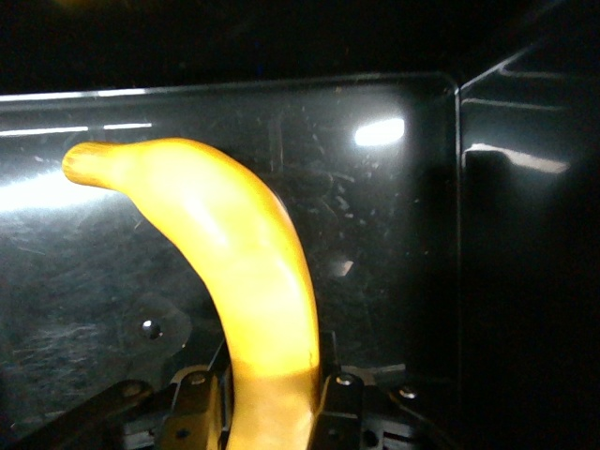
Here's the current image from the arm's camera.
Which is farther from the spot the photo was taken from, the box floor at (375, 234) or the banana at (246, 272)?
The box floor sits farther back.
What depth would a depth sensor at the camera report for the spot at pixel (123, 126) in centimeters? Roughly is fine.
About 16 cm from the camera.
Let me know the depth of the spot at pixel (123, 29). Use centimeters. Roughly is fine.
Roughly 12 cm from the viewpoint.
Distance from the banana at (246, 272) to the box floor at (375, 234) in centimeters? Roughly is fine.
I get 8 cm.
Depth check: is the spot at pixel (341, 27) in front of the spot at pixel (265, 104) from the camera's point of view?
Yes.
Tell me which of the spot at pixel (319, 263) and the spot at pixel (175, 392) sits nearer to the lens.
It's the spot at pixel (175, 392).
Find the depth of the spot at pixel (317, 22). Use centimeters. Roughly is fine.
Somewhere near 12 cm.
